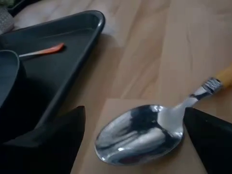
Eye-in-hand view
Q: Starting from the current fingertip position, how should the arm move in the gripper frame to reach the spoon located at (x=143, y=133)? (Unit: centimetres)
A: 0.4 cm to the right, 1.4 cm down and 0.0 cm back
